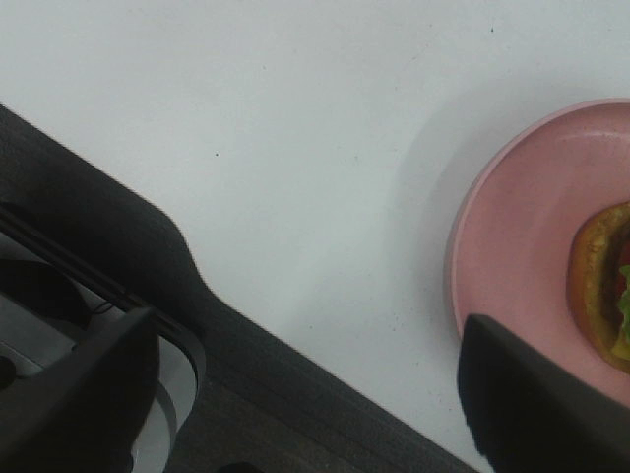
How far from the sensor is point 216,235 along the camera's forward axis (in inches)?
11.13

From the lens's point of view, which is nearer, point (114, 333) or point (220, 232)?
point (114, 333)

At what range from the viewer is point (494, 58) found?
0.980 feet

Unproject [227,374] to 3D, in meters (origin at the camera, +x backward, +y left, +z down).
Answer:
(-1.049, 0.186, 0.331)

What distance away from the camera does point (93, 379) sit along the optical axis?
82 millimetres

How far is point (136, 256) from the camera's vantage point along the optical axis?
102.6cm

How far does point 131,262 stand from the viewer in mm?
1025

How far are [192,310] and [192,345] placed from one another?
4.36 inches

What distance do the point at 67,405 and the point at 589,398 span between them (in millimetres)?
84

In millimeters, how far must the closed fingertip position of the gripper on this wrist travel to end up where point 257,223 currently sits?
168

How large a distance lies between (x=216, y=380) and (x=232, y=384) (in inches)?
1.43

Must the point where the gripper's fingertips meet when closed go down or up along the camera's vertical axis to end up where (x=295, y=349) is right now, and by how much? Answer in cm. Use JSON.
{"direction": "down", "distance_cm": 4.3}

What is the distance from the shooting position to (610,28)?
12.14 inches

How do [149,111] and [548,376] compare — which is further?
[149,111]

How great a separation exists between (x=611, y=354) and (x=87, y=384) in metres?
0.277

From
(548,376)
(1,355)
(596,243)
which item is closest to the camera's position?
(548,376)

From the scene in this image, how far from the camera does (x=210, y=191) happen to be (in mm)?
285

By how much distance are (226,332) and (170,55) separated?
0.844 meters

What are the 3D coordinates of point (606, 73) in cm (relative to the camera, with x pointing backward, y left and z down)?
(-30.7, -18.0, -9.0)

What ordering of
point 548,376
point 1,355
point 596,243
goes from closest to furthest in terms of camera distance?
1. point 548,376
2. point 596,243
3. point 1,355

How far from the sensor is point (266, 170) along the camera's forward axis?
285 millimetres

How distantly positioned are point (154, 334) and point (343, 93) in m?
0.208

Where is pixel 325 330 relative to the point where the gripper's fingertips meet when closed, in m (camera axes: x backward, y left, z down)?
(-0.160, -0.006, 0.032)

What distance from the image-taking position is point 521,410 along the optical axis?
0.312 feet

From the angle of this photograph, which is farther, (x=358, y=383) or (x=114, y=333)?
(x=358, y=383)

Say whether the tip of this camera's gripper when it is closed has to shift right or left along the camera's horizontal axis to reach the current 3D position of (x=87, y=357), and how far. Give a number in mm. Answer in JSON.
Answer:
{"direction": "left", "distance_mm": 41}

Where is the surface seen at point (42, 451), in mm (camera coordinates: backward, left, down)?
(-66, 36, 31)
